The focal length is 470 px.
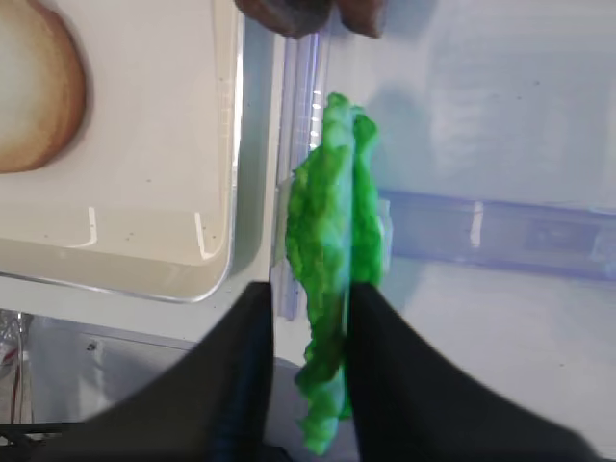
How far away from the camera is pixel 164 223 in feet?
0.828

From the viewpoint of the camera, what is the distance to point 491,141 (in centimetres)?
21.7

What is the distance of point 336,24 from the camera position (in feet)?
0.706

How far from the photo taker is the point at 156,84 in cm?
23.5

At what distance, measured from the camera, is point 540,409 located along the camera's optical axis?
0.247 meters

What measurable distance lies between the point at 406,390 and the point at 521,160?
176 millimetres

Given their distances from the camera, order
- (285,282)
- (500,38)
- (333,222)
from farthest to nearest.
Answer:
(285,282) > (500,38) > (333,222)

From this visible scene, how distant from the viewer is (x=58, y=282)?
24.5 cm

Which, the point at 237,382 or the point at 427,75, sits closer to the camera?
the point at 237,382

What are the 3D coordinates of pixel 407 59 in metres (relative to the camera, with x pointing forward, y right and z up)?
(0.214, 0.044, 0.071)

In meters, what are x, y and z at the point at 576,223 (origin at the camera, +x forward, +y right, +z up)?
(0.220, 0.123, -0.003)

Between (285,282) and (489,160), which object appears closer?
(489,160)

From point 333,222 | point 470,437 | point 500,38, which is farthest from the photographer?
point 500,38

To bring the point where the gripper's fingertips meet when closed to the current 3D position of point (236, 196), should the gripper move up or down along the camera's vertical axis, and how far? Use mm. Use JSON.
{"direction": "up", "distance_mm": 34}

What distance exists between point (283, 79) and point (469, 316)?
15.0cm

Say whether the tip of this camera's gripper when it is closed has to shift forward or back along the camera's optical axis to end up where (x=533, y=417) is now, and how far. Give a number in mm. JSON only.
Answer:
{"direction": "back", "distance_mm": 59}

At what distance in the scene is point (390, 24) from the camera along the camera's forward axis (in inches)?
8.32

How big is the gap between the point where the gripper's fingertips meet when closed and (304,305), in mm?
133

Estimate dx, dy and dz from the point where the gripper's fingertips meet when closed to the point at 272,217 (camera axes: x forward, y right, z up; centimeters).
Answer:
(12.1, -1.9, 2.5)

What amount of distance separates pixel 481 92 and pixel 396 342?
160mm

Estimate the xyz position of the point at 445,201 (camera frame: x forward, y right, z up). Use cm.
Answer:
(22.7, 6.5, 0.7)

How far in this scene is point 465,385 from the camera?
0.073 metres

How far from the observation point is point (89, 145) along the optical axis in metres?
0.248

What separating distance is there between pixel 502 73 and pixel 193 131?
148mm

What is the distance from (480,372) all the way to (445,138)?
12.4cm

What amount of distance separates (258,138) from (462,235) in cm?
11.1
